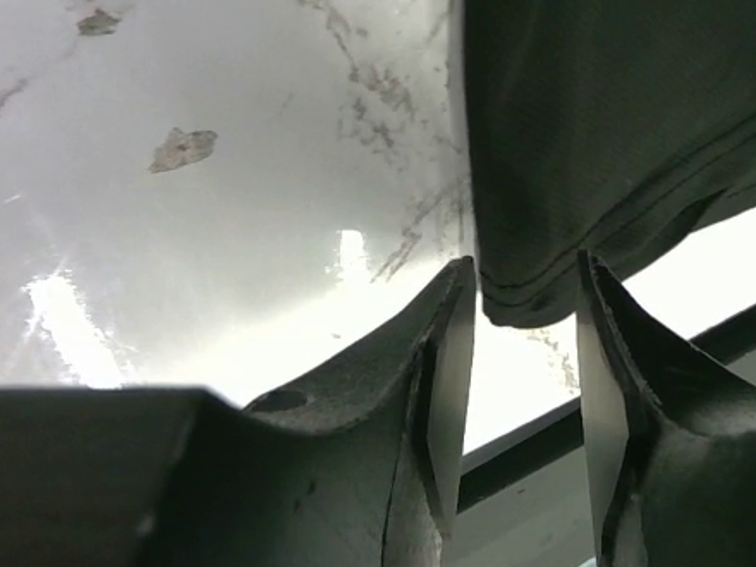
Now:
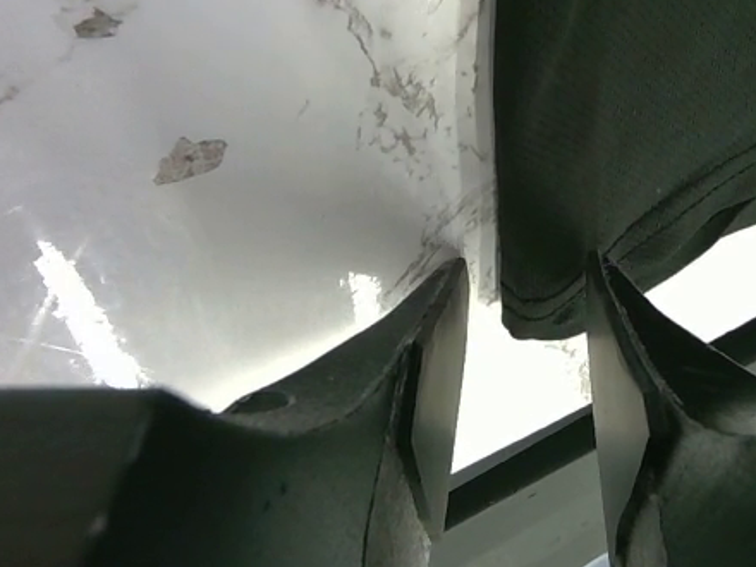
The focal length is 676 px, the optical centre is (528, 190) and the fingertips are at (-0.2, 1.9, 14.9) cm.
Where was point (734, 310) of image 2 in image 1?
[716, 306]
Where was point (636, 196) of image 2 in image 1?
[607, 187]
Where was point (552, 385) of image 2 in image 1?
[537, 379]
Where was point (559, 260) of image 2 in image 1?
[534, 248]
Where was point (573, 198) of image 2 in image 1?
[545, 189]
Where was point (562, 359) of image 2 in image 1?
[545, 352]
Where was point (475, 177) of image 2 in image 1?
[451, 169]
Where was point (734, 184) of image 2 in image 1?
[702, 176]
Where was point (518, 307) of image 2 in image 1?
[496, 294]
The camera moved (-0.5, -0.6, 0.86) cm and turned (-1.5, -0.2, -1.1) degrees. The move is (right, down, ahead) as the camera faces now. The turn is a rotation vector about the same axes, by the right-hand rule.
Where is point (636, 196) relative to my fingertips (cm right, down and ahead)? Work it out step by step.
Match in image 1: (607, 187)
Lens distortion: small
With the camera's turn undone = (607, 187) rotated by (1.5, 0.2, 1.1) degrees = (610, 171)
Parallax in x = 610 - 636 = -26 px
Pixels from centre = 610 - 528 = 82 px
Depth = (focal length * move right - pixels from centre * move ahead) / parallax = (676 * (-0.5) - 82 * 0.86) / (-26) = (-338 - 70.52) / (-26) = -408.52 / (-26) = 15.7 cm
Right of the camera = (x - centre x) * depth / focal length = (636 - 528) * 15.7 / 676 = 2.5 cm
Down from the camera = (y - centre y) * depth / focal length = (196 - 190) * 15.7 / 676 = 0.1 cm
From the fingertips = (right, down, depth) - fingertips = (2.5, 0.1, 15.7) - (-0.2, 1.9, 14.9) = (2.7, -1.8, 0.8) cm
Between the fingers? no
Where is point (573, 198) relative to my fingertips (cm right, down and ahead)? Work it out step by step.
Match in image 1: (545, 189)
Lens distortion: small
With the camera's turn undone = (545, 189) rotated by (1.5, 0.2, 1.1) degrees = (548, 172)
Parallax in y = 172 - 198 = -26 px
Pixels from centre = 172 - 190 = -18 px
Depth = (focal length * move down - pixels from centre * move ahead) / parallax = (676 * (-0.6) - (-18) * 0.86) / (-26) = (-405.6 - (-15.48)) / (-26) = -390.12 / (-26) = 15.0 cm
Right of the camera = (x - centre x) * depth / focal length = (573 - 528) * 15.0 / 676 = 1.0 cm
Down from the camera = (y - centre y) * depth / focal length = (198 - 190) * 15.0 / 676 = 0.2 cm
From the fingertips = (right, down, depth) - fingertips = (1.0, 0.2, 15.0) - (-0.2, 1.9, 14.9) = (1.2, -1.7, 0.1) cm
Between the fingers? maybe
